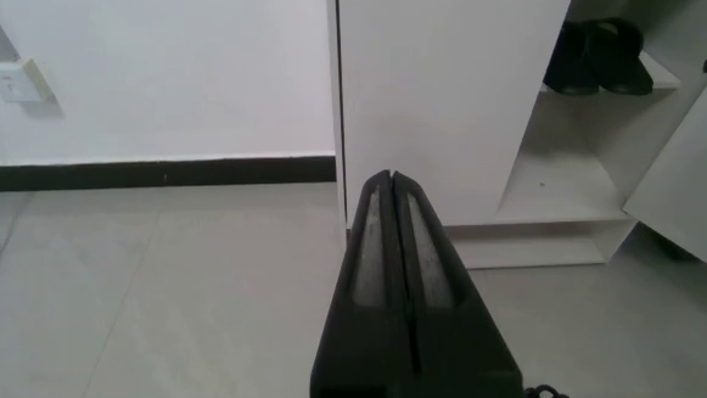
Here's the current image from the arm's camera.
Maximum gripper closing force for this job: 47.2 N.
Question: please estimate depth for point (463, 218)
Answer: 547 mm

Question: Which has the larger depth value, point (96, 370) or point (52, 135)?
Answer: point (52, 135)

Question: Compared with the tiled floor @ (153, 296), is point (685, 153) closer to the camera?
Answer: yes

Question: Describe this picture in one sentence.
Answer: A black gripper points over a light tiled floor toward a white cabinet with an open section holding dark footwear, beside a white wall.

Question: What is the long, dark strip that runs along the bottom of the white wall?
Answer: It is a black baseboard.

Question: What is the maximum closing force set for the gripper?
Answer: 47.2 N

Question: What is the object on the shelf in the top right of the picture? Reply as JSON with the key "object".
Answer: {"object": "a pair of black slippers"}

